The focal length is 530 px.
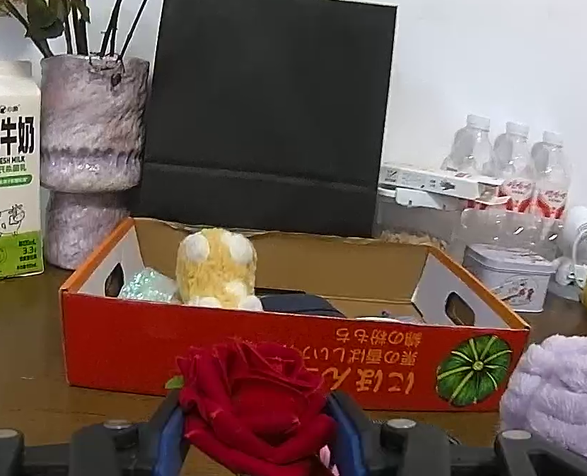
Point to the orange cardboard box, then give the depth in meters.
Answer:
[382, 364], 0.340 meters

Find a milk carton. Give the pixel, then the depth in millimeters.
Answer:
(4,190), 480 millimeters

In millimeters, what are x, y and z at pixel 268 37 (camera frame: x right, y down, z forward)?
(-24, -210, 523)

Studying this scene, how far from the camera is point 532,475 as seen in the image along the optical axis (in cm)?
7.7

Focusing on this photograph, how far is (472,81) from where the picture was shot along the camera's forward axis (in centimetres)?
66.3

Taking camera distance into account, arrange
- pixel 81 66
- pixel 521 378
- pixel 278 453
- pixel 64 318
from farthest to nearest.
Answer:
pixel 81 66 > pixel 64 318 > pixel 521 378 > pixel 278 453

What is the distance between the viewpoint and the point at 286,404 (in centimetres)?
12.9

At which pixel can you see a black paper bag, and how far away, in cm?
(271, 112), 53.9 cm

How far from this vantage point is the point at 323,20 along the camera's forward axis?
520 millimetres

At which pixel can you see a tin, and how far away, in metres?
[512,275], 0.583 metres

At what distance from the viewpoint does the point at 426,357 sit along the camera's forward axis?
34.2 centimetres

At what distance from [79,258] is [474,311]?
41.0cm

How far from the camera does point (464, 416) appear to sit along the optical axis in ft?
1.166

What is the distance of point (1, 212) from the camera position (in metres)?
0.482

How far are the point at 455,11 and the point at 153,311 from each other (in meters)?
0.565

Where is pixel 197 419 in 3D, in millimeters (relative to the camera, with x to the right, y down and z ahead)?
(-24, 45, 124)

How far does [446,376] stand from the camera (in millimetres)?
347

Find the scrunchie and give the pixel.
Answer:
(583, 402)

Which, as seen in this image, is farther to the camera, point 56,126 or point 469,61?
point 469,61

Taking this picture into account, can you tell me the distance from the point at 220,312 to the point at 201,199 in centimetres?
25.3

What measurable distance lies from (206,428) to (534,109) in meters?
0.706

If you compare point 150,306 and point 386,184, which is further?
point 386,184

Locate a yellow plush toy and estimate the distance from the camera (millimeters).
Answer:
(216, 268), 371 millimeters
